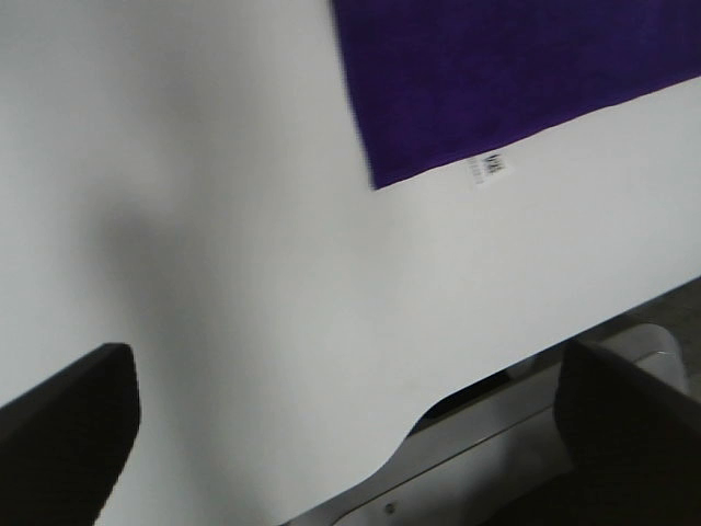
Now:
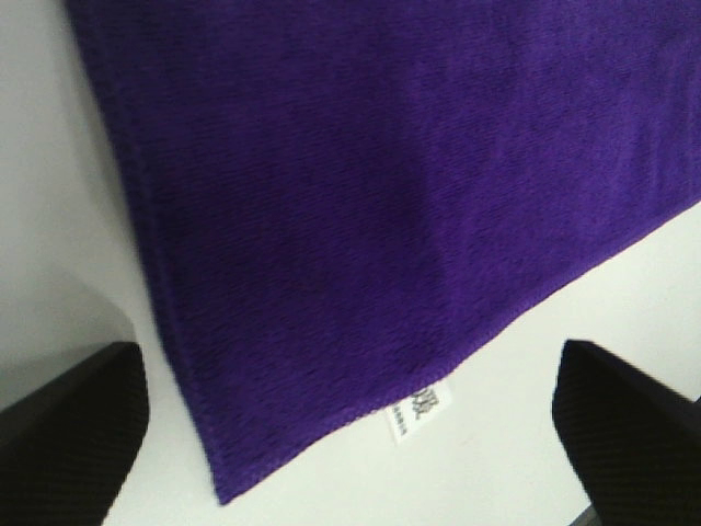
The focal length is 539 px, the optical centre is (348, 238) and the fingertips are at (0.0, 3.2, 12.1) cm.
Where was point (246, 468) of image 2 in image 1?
[387, 174]
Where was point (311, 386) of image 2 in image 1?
[424, 136]
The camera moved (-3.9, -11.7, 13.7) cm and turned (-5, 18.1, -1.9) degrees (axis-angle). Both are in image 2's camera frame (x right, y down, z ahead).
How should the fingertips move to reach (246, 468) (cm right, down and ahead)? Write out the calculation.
In image 1: (387, 174)
Lens distortion: small
Corrected for the turn = (387, 174) rotated by (5, -18.1, 1.9) degrees = (216, 121)
Disparity in y = 121 − 468 = -347 px
Pixels from centre = 121 − 238 = -117 px
Depth = (focal length × move down − pixels from centre × move ahead) ÷ disparity = (539 × (-11.7) − (-117) × 13.7) ÷ (-347) = (-6306.3 − (-1602.9)) ÷ (-347) = -4703.4 ÷ (-347) = 13.6 cm
Right of the camera = (x − centre x) × depth ÷ focal length = (246 − 348) × 13.6 ÷ 539 = -2.6 cm
Down from the camera = (y − centre y) × depth ÷ focal length = (468 − 238) × 13.6 ÷ 539 = 5.8 cm
Offset = (right, down, depth) − fingertips = (-2.6, 5.8, 13.6) − (0.0, 3.2, 12.1) = (-2.6, 2.6, 1.5) cm
Between the fingers? no
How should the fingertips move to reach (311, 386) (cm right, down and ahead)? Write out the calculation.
In image 1: (424, 136)
Lens distortion: small
Corrected for the turn = (424, 136) rotated by (5, -18.1, 1.9) degrees = (256, 85)
Disparity in y = 85 − 386 = -301 px
Pixels from centre = 85 − 238 = -153 px
Depth = (focal length × move down − pixels from centre × move ahead) ÷ disparity = (539 × (-11.7) − (-153) × 13.7) ÷ (-301) = (-6306.3 − (-2096.1)) ÷ (-301) = -4210.2 ÷ (-301) = 14.0 cm
Right of the camera = (x − centre x) × depth ÷ focal length = (311 − 348) × 14.0 ÷ 539 = -1.0 cm
Down from the camera = (y − centre y) × depth ÷ focal length = (386 − 238) × 14.0 ÷ 539 = 3.8 cm
Offset = (right, down, depth) − fingertips = (-1.0, 3.8, 14.0) − (0.0, 3.2, 12.1) = (-1.0, 0.6, 1.9) cm
Between the fingers? no
